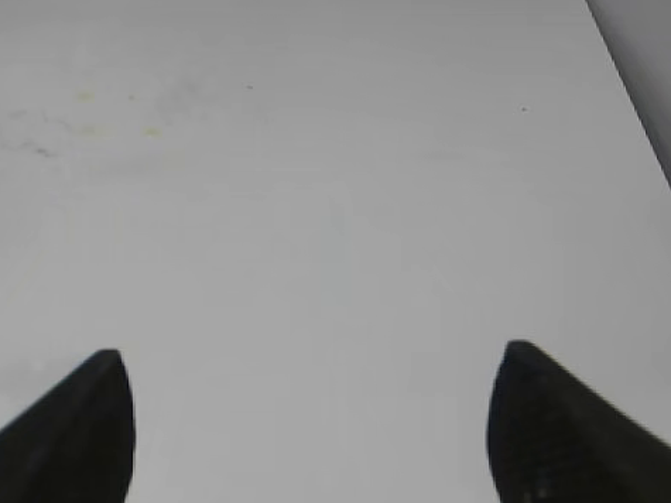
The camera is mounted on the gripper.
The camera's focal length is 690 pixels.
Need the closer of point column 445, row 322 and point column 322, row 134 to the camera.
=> Point column 445, row 322
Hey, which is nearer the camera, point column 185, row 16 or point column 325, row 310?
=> Point column 325, row 310
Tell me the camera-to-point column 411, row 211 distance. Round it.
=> Approx. 42 centimeters
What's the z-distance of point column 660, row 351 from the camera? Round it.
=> Approx. 38 centimeters
